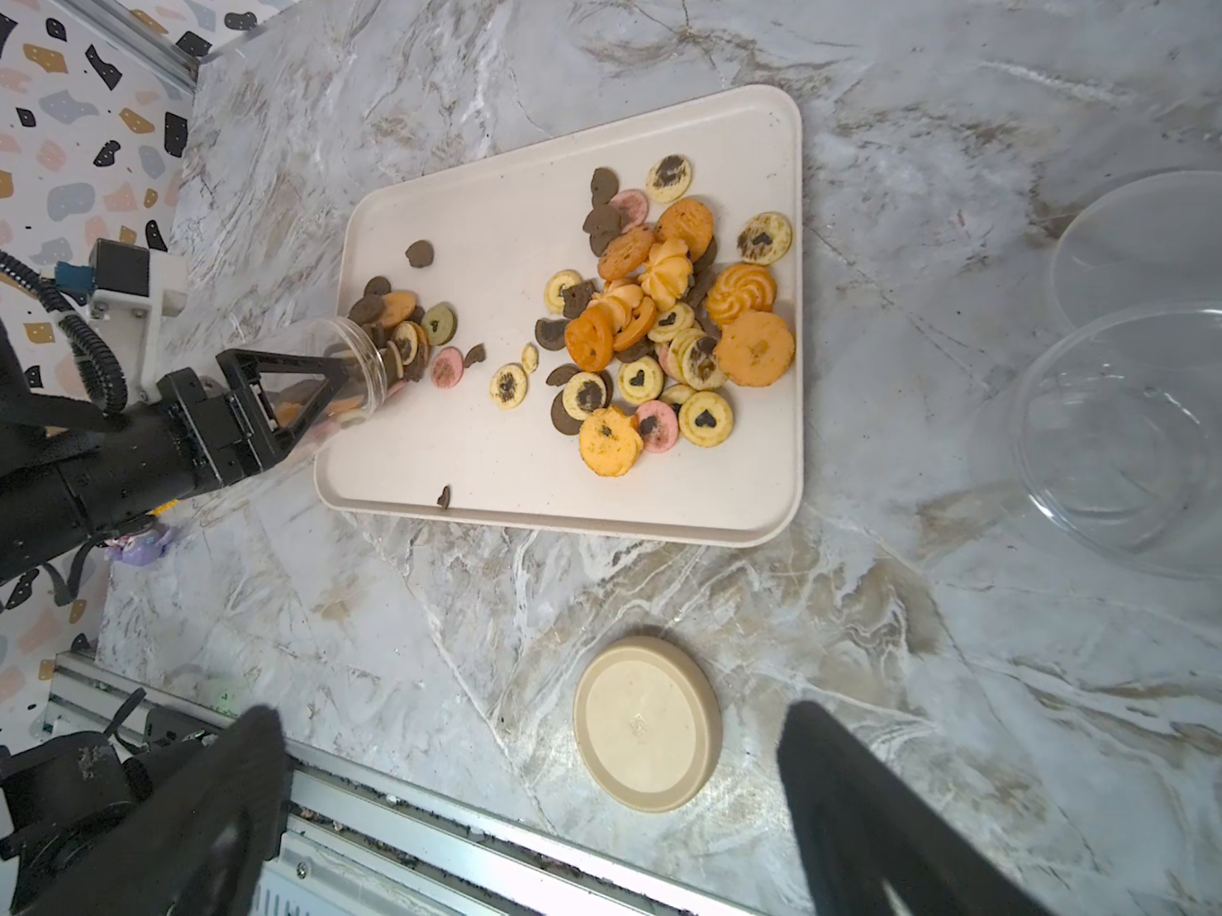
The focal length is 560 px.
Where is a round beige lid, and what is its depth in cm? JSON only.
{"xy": [647, 718], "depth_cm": 30.7}
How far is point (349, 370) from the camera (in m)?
0.386
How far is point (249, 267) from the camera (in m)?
0.601
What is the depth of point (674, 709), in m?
0.301
